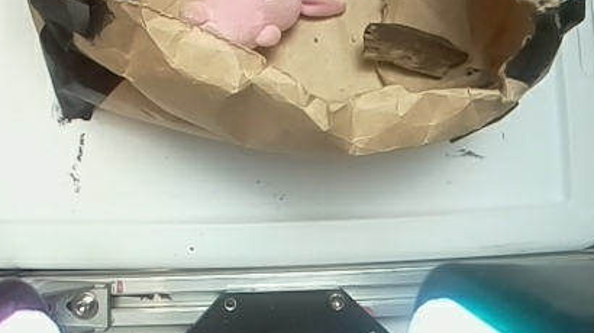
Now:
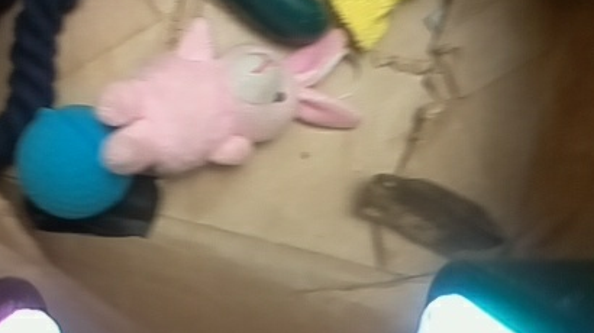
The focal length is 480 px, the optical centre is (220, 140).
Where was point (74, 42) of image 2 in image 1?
[147, 8]
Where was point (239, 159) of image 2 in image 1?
[275, 41]
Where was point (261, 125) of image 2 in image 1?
[282, 12]
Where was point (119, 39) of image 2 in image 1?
out of view
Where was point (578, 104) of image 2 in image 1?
out of view
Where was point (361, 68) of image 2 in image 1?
out of view
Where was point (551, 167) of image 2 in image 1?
[481, 0]
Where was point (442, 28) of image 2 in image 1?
out of view
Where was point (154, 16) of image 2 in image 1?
out of view
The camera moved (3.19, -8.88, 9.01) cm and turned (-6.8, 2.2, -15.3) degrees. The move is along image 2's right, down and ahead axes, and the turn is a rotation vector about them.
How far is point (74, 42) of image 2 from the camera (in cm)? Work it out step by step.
Match in image 1: (147, 8)
Lens distortion: small
Without the rotation = (147, 8) rotated by (6.8, -2.2, 15.3) degrees = (172, -74)
Disparity in y = -74 - 42 = -116 px
Pixels from centre = -74 - 140 = -214 px
Depth = (focal length * move down - pixels from centre * move ahead) / disparity = (480 * (-8.88) - (-214) * 9.01) / (-116) = (-4262.4 - (-1928.14)) / (-116) = -2334.26 / (-116) = 20.1 cm
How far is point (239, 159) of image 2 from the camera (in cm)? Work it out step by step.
Match in image 1: (275, 41)
Lens distortion: small
Without the rotation = (275, 41) rotated by (6.8, -2.2, 15.3) degrees = (290, -3)
Disparity in y = -3 - 159 = -162 px
Pixels from centre = -3 - 140 = -143 px
Depth = (focal length * move down - pixels from centre * move ahead) / disparity = (480 * (-8.88) - (-143) * 9.01) / (-162) = (-4262.4 - (-1288.43)) / (-162) = -2973.97 / (-162) = 18.4 cm
